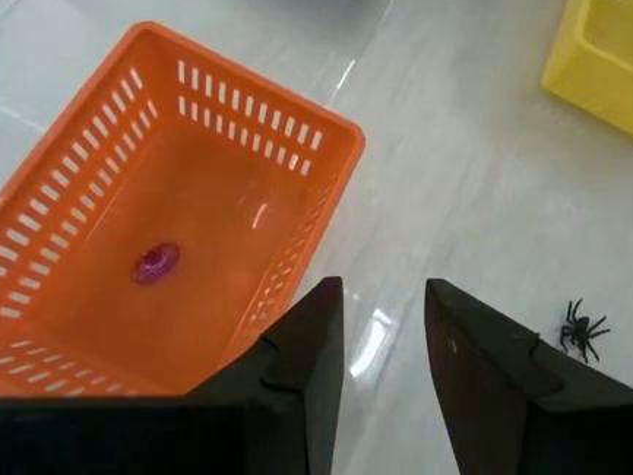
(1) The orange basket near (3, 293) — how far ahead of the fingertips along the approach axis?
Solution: 0.062 metres
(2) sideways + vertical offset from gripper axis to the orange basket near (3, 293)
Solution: left 0.140 metres / down 0.033 metres
